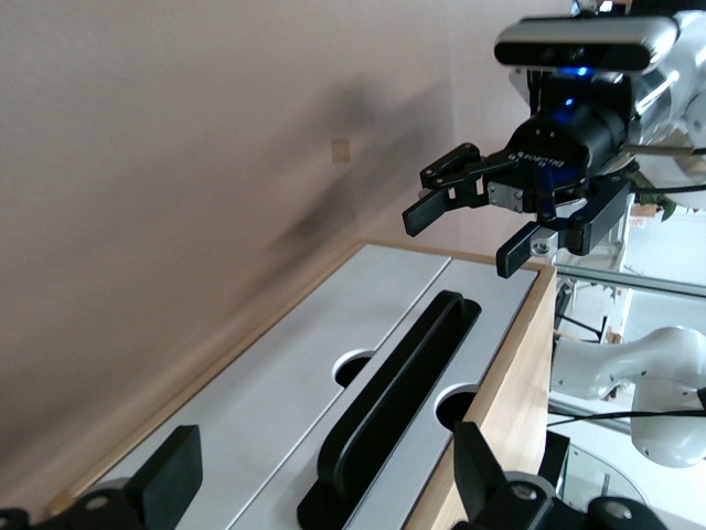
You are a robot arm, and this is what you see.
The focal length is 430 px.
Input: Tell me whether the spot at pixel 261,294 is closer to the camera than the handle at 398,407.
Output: No
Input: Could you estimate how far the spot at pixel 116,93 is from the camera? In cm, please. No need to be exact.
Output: It's roughly 25 cm from the lens.
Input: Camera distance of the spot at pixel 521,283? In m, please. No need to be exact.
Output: Looks like 0.36 m.
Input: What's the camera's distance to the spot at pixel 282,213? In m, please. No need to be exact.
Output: Looks like 0.38 m.
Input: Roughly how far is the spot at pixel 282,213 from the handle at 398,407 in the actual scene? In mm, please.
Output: 201 mm or so.
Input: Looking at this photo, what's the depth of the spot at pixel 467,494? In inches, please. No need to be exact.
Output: About 5 in.
